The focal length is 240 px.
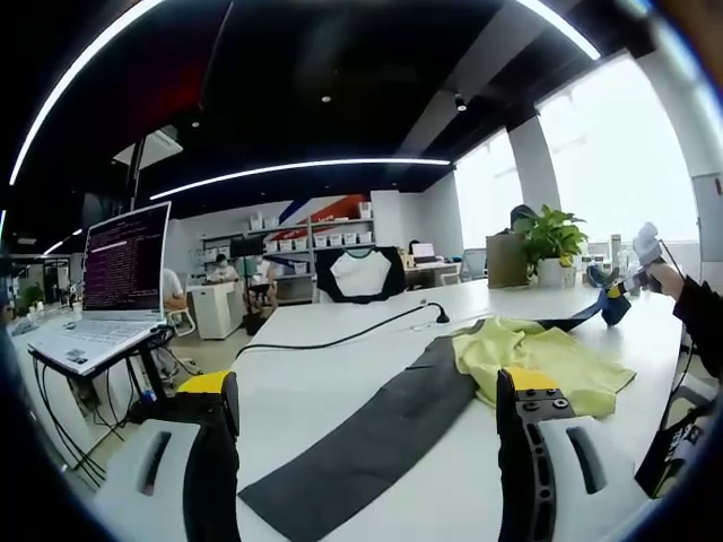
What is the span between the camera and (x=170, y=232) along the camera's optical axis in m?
4.610

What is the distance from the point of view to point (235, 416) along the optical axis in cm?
7.6

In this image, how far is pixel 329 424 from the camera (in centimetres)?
24.8

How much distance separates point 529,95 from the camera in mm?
1840

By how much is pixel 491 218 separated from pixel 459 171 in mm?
1326

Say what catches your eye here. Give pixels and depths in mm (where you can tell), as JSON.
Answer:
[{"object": "blue cloth", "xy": [582, 316]}, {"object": "long dark grey template strip", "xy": [362, 440], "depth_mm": 211}, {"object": "black cable", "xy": [350, 337]}, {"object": "white table", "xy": [328, 373], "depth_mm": 397}, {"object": "yellow-green garment", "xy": [531, 352], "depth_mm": 335}, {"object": "laptop", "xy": [113, 282]}]

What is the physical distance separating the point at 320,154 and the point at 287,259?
240.2 cm

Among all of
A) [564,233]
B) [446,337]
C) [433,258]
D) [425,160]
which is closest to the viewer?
[446,337]

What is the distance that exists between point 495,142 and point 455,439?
400.8 centimetres

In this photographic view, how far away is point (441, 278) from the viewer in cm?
326.3

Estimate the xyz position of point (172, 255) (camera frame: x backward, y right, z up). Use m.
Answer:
(-4.599, -5.157, 0.323)

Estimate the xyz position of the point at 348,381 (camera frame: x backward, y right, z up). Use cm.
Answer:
(-36.3, -3.6, -18.8)

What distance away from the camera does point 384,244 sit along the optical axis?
5421mm

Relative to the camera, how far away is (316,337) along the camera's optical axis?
0.613m

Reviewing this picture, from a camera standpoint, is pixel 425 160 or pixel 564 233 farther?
pixel 425 160

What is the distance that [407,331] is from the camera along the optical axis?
1.965 ft

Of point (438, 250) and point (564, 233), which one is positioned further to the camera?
point (438, 250)

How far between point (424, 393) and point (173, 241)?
6873 millimetres
